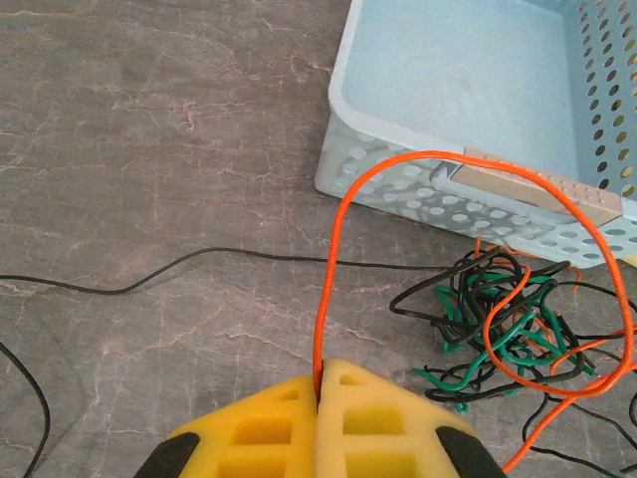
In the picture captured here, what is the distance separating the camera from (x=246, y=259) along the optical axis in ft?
0.73

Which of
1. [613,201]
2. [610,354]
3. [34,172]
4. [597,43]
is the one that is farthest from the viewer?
[597,43]

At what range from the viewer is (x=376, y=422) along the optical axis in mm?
68

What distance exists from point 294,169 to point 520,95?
0.675ft

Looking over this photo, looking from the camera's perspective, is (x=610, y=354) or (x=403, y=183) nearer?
(x=403, y=183)

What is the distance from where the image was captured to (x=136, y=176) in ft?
0.75

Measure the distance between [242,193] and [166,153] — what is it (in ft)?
0.17

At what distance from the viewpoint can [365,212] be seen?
0.817 ft

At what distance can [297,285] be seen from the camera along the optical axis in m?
0.22

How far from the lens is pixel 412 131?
0.17 meters

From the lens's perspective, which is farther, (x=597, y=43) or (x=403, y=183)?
(x=597, y=43)

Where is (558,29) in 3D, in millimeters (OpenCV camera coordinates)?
(228, -196, 360)

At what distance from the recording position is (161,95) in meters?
0.25

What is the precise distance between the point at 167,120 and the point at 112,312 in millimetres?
122

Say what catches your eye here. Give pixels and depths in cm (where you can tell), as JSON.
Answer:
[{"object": "table", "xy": [149, 119], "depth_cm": 24.4}, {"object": "blue basket", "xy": [398, 194], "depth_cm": 22.2}, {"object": "orange cable", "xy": [341, 210]}]

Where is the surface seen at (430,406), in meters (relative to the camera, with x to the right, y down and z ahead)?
(0.020, 0.029, 0.067)

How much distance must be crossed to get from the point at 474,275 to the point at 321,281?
8.6cm

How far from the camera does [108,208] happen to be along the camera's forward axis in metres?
0.22
